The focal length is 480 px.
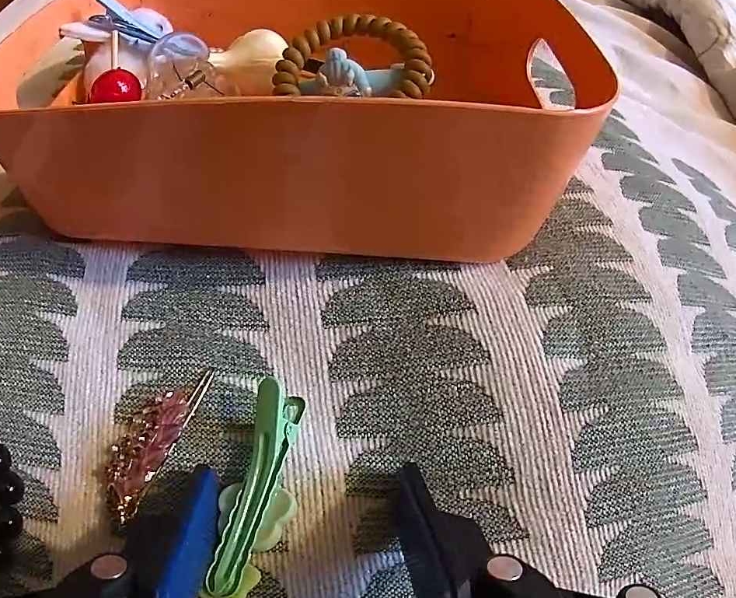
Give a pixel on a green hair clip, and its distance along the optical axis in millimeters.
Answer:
[256, 487], 109 millimeters

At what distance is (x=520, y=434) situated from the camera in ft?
0.402

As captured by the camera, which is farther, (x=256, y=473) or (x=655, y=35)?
(x=655, y=35)

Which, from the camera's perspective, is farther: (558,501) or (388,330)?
(388,330)

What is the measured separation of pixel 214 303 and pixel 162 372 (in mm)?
29

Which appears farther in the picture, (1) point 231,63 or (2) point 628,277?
(1) point 231,63

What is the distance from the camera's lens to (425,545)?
0.085m

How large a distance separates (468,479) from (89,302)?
0.127 metres

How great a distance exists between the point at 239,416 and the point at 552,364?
91mm

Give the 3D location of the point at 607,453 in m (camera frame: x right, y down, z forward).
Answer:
(0.069, 0.041, 0.119)

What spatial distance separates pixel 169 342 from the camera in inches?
5.28

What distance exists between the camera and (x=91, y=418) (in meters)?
0.117

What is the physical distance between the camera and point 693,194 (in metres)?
0.193

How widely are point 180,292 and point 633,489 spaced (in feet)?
0.497

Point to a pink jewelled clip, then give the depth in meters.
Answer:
[150,448], 0.107 meters

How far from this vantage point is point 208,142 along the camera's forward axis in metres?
0.103

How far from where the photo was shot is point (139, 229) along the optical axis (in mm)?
139

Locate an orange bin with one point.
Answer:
(298, 167)

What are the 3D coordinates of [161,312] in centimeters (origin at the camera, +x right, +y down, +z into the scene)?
(-6.4, 0.3, 14.1)

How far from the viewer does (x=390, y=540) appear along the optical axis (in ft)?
0.355
